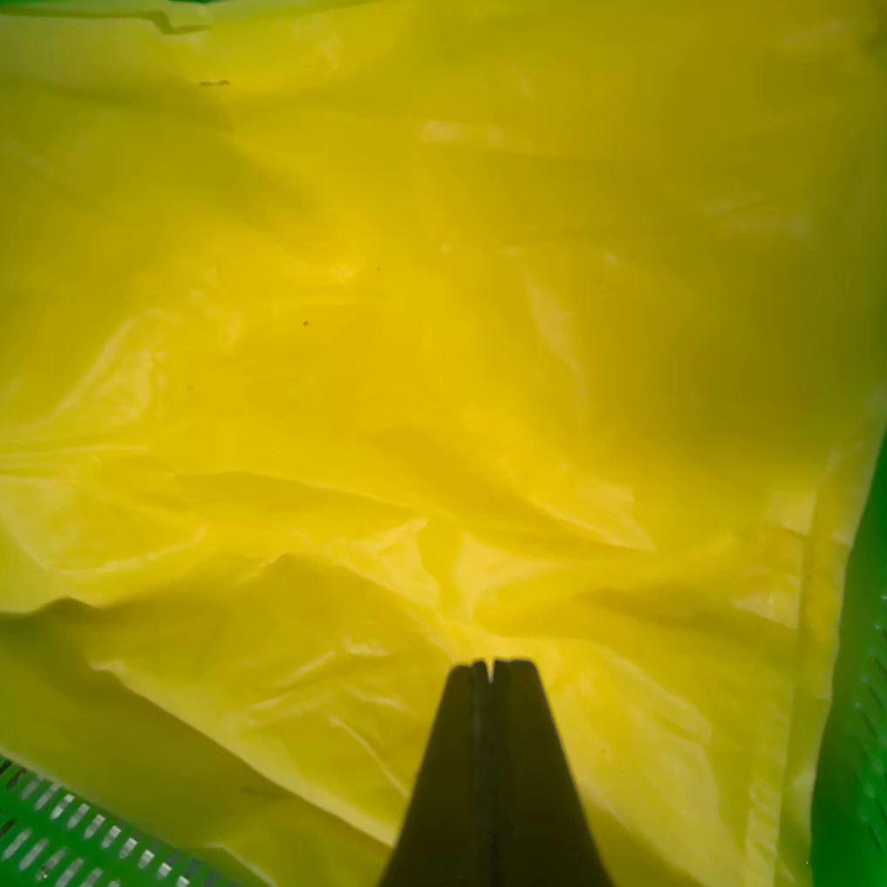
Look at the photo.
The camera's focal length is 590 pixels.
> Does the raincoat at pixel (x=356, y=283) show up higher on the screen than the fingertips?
Yes.
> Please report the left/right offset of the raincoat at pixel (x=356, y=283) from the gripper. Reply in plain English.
Probably 2.7 centimeters left.
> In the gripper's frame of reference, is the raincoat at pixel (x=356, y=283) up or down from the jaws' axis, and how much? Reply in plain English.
Nudge it 4.5 centimeters up.
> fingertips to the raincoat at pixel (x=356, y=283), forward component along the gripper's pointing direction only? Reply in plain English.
7.4 centimeters or so.
